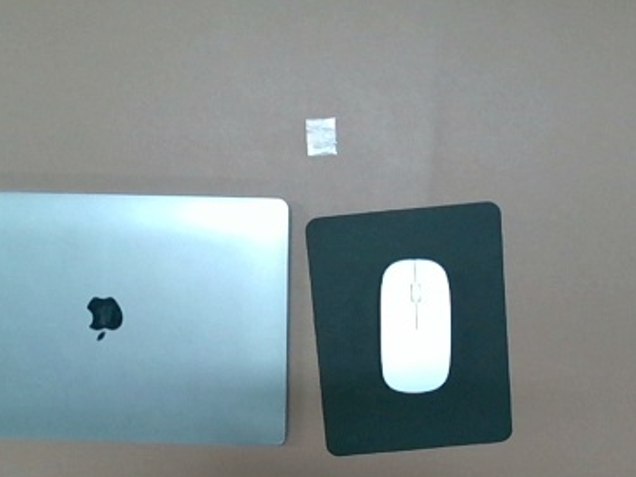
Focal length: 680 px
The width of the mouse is 58 mm.
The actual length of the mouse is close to 114 mm.
